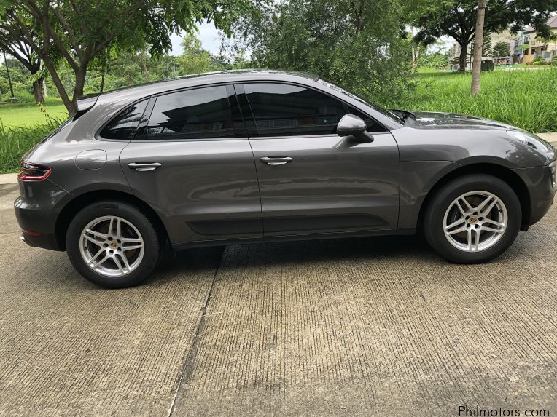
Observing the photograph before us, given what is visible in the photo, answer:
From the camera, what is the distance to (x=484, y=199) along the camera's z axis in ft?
12.4

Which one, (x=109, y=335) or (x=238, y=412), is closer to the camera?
(x=238, y=412)

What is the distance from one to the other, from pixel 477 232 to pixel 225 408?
8.10 ft

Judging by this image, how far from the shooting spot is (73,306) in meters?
3.71

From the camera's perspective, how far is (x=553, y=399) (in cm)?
231

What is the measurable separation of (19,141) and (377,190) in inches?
358

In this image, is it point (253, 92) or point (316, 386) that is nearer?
point (316, 386)

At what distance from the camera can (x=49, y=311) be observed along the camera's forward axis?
12.0 feet

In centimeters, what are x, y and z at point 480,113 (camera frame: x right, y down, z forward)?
(405, -191, 945)

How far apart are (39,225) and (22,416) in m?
1.76

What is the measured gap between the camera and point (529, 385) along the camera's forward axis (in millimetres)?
2416

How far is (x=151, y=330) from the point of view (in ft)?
10.7

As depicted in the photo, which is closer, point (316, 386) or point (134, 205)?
point (316, 386)

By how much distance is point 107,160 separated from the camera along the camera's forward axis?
3.72 m

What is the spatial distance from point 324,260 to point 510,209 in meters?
1.59

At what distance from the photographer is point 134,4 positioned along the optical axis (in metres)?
8.91

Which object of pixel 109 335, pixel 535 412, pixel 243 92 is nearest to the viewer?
pixel 535 412

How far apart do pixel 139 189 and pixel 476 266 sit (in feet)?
9.17

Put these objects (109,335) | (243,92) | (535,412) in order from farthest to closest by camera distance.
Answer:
(243,92) → (109,335) → (535,412)

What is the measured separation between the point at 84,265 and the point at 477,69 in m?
11.0

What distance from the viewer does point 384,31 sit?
11.4 meters

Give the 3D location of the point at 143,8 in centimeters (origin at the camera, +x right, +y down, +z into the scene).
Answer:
(-264, -391, 926)

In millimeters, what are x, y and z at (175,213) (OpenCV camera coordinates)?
(-823, 41, 3793)
